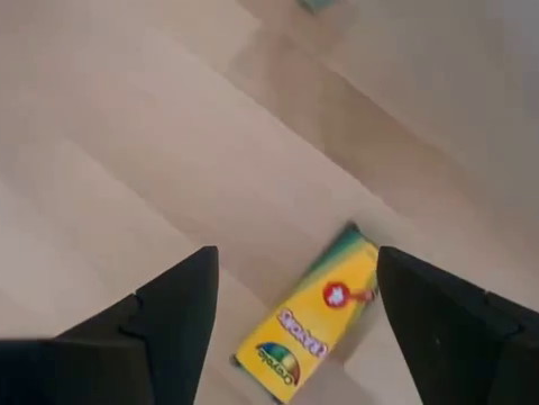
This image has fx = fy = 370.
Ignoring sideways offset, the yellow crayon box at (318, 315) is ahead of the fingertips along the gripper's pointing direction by 0.07 meters.
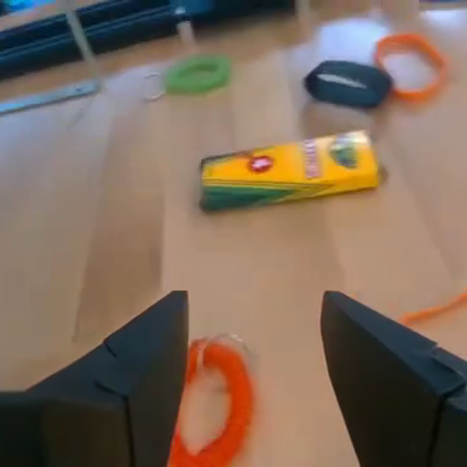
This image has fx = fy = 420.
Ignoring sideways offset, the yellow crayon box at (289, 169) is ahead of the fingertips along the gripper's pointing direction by 0.14 meters.
